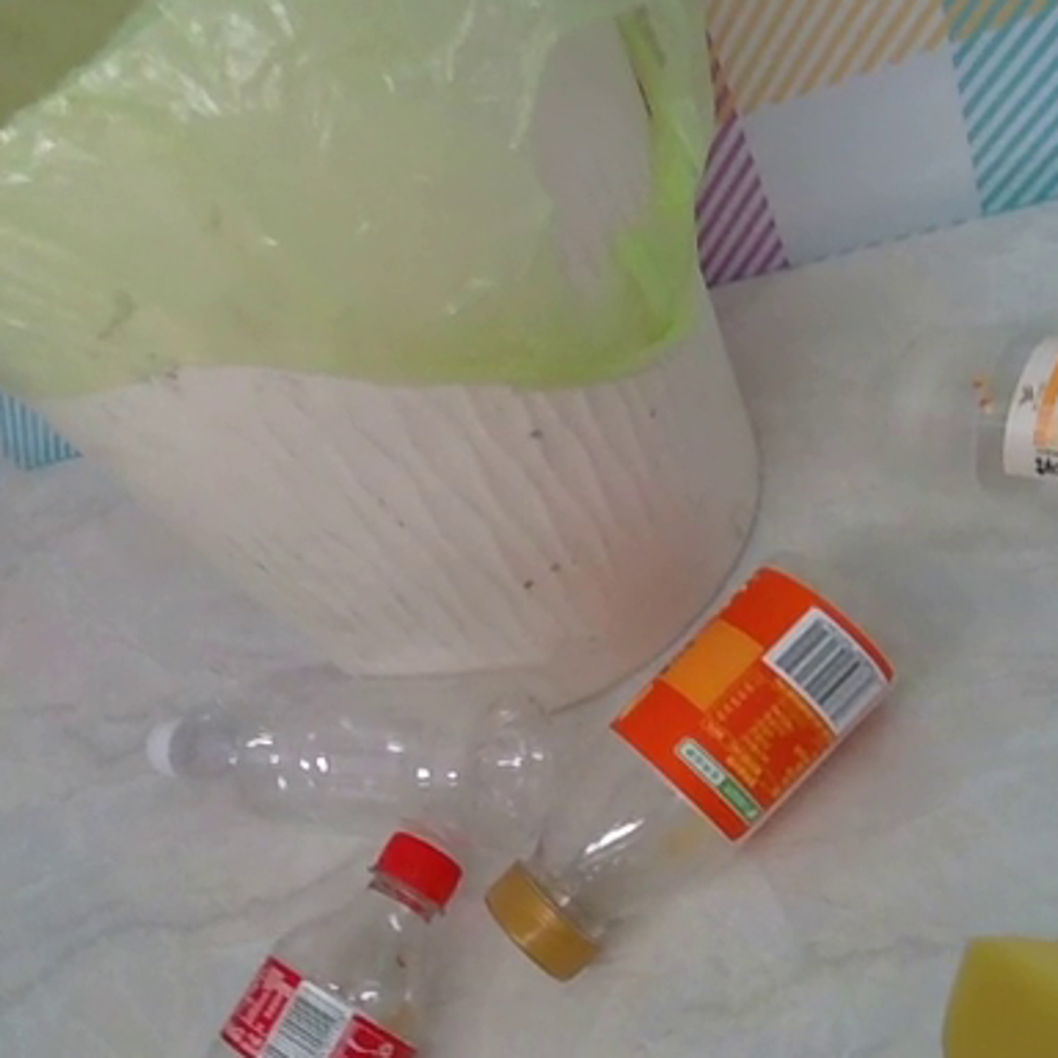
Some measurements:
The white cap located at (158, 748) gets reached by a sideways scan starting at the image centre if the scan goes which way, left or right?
Left
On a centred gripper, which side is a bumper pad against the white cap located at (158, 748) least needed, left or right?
Right
